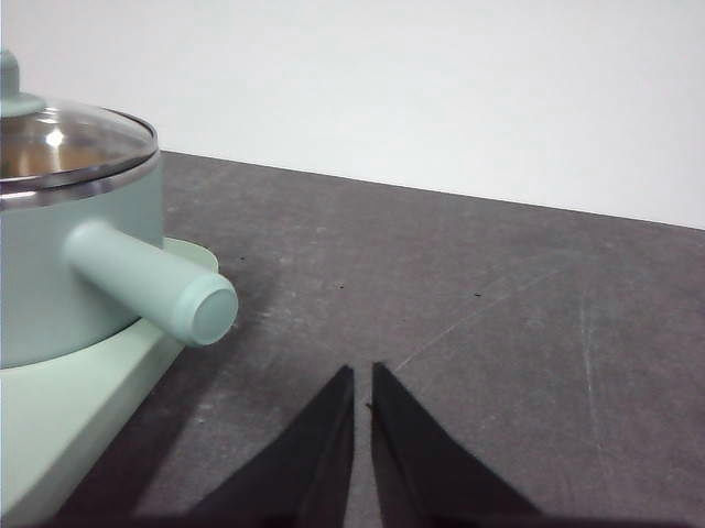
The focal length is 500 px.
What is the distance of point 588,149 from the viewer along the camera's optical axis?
68.4 centimetres

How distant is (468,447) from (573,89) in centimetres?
53.2

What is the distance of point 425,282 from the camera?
481mm

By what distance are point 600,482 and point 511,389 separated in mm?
80

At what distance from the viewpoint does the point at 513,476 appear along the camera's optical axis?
28.6 cm

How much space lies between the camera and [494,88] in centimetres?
66.5

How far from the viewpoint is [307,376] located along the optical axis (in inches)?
13.41

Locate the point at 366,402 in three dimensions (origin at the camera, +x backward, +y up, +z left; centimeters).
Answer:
(-32.6, -9.2, -0.3)

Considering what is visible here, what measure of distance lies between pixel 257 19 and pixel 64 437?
1.989 ft

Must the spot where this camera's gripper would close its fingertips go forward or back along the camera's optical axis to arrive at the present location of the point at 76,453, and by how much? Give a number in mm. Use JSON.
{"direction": "forward", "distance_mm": 87}

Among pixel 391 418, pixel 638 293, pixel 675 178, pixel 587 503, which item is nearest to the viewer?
pixel 391 418

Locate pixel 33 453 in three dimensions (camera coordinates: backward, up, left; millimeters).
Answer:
(-197, -76, 130)

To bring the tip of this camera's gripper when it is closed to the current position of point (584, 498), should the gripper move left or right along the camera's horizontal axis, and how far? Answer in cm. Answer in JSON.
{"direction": "right", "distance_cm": 12.3}

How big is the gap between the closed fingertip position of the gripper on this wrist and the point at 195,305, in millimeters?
96

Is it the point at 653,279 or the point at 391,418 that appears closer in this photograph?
the point at 391,418

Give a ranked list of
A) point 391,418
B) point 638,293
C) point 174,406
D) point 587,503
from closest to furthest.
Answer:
point 391,418
point 587,503
point 174,406
point 638,293

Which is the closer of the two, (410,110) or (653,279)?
(653,279)

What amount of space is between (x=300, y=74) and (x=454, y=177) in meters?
0.26

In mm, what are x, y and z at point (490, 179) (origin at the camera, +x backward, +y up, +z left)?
(-721, 120, -188)

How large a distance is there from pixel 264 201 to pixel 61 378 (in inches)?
16.09

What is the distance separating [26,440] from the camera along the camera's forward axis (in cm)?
20.3

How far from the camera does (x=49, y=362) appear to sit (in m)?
0.24

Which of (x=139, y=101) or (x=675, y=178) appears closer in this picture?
(x=675, y=178)

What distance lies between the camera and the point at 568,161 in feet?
2.28

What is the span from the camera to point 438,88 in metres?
0.67

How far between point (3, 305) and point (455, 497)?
23.3cm

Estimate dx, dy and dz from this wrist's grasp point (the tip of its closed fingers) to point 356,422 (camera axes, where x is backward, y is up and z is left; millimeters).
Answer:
(-185, -70, 4)
